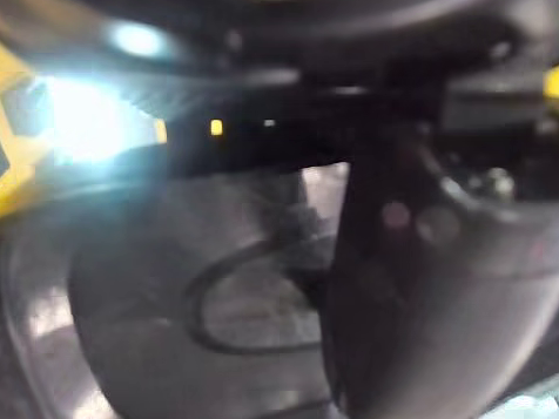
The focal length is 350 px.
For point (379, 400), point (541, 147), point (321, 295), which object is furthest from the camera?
point (321, 295)

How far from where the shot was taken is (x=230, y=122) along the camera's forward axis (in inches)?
2.58

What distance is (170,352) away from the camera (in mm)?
93

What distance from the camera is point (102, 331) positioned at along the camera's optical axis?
9.2cm

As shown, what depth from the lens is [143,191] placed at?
74 mm

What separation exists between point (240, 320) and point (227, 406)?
0.096 feet

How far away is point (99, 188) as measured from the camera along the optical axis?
0.071 metres

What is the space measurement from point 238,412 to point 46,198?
81 millimetres

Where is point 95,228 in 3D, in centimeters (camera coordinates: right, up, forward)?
(-4.1, -0.4, 7.7)

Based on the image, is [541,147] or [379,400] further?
[379,400]

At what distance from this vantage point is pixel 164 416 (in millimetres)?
100

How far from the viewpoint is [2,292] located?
80 millimetres

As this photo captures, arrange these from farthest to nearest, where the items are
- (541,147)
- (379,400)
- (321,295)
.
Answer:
(321,295) → (379,400) → (541,147)

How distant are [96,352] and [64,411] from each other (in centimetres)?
1.8

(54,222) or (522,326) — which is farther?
(54,222)

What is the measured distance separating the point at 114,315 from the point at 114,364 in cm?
1.5

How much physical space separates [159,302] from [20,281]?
3.3 centimetres

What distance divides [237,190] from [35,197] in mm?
43

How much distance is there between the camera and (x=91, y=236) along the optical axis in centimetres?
7.8

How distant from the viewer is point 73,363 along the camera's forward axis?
0.093 meters

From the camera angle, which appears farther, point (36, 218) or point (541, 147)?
point (36, 218)

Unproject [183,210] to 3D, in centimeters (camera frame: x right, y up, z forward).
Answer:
(-2.1, 0.0, 7.7)

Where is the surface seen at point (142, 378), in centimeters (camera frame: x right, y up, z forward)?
(-3.7, -4.6, 9.5)
